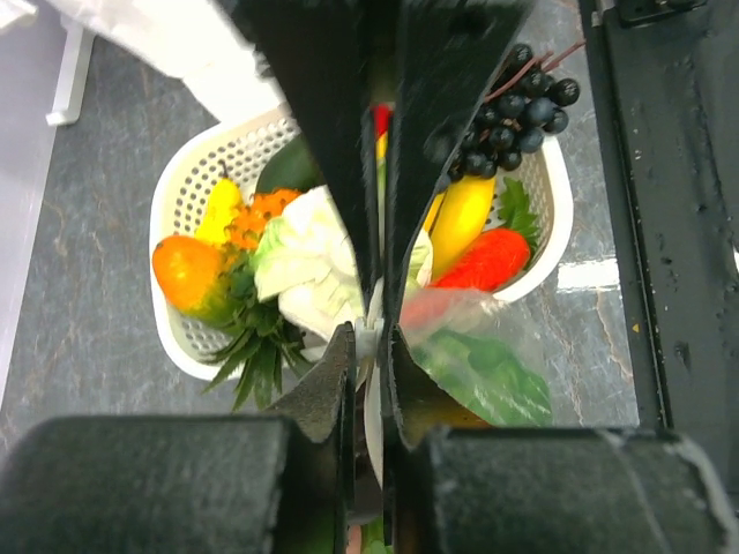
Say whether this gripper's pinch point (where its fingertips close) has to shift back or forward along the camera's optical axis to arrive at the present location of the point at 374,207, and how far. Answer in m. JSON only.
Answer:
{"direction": "back", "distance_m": 0.023}

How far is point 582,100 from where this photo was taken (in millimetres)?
413

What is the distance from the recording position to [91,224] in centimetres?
58.0

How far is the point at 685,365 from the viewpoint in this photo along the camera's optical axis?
0.339 meters

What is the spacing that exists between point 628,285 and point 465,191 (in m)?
0.158

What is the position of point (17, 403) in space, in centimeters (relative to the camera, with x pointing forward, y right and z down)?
(54.6, -43.8, 15.2)

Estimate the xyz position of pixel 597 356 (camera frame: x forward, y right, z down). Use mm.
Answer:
(360, 177, 62)

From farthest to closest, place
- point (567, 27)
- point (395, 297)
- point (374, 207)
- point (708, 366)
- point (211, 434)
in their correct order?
point (567, 27), point (708, 366), point (395, 297), point (374, 207), point (211, 434)

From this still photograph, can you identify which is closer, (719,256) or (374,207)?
(374,207)

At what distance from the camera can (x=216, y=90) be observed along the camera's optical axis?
1.809 feet

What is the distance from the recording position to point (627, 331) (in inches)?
14.14

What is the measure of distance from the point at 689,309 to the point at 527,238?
0.137m

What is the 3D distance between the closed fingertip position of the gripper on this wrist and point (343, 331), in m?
0.013

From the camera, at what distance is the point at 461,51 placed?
0.082m

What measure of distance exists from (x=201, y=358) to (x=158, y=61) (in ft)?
1.288

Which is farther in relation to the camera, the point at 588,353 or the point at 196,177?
the point at 196,177

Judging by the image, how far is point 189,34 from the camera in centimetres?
56.9

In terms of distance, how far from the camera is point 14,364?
0.564 metres

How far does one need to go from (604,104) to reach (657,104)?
0.043 m

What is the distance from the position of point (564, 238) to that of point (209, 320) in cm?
29.9

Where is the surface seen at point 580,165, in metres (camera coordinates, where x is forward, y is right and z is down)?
(0.399, 0.181, -0.101)

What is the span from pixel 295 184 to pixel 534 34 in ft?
0.917

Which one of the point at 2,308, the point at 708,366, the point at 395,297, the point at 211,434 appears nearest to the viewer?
the point at 211,434

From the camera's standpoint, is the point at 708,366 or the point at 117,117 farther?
the point at 117,117

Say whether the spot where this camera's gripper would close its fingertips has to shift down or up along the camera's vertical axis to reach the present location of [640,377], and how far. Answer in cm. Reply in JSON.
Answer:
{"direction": "down", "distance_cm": 5.8}

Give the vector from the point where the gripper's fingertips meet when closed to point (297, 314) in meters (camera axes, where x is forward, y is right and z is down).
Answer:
(0.147, -0.050, 0.005)

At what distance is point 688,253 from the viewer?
13.99 inches
